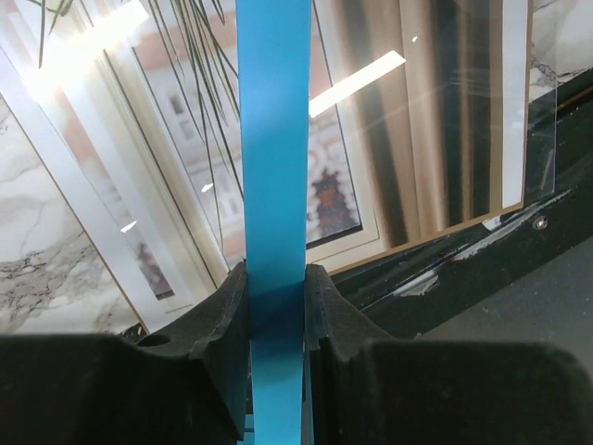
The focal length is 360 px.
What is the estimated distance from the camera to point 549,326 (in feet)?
1.160

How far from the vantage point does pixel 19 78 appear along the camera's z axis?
0.181m

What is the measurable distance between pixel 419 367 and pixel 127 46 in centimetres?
21.0

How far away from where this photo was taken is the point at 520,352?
0.107ft

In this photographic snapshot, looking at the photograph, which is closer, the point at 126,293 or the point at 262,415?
the point at 262,415

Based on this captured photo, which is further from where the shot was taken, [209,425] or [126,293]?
[126,293]

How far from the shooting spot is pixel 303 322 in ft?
0.427

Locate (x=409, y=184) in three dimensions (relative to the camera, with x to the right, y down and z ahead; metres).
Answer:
(0.077, -0.030, 0.255)

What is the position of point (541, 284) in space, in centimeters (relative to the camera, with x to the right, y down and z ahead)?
(22.1, 5.2, 32.7)

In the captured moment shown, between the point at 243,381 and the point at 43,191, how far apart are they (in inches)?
6.96

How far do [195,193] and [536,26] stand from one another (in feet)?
0.788

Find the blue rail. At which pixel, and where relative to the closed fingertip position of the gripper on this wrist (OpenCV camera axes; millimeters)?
(273, 139), offset (-1, -44, -45)

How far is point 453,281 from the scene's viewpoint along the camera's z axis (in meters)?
0.303

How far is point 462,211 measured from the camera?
27.5 centimetres

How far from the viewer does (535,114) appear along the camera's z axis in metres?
0.253

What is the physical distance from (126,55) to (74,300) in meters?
0.161

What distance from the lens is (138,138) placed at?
20.4 cm

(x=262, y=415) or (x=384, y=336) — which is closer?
(x=384, y=336)
